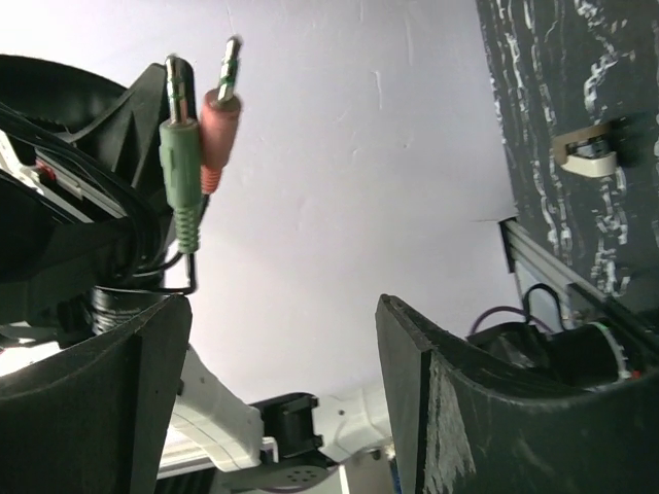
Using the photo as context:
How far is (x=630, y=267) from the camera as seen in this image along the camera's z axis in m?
0.414

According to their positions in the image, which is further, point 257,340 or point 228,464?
point 257,340

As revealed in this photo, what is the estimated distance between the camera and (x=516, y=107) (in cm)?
56.4

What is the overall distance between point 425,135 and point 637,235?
379 mm

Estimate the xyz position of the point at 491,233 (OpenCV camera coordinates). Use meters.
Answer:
(0.273, -0.023, 0.770)

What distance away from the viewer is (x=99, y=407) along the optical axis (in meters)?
0.077

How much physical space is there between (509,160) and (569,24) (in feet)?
0.879

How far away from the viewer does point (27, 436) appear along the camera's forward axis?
2.24 inches

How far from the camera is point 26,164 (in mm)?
291

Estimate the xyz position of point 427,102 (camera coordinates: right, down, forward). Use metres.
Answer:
(0.149, -0.221, 0.692)

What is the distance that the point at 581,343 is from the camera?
1.516 feet

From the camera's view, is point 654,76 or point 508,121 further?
point 508,121

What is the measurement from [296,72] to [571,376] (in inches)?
21.20

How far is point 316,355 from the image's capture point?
0.855 meters

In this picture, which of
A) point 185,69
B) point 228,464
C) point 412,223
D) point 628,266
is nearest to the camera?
point 185,69

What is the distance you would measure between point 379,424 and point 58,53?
0.704m

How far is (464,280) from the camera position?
800mm
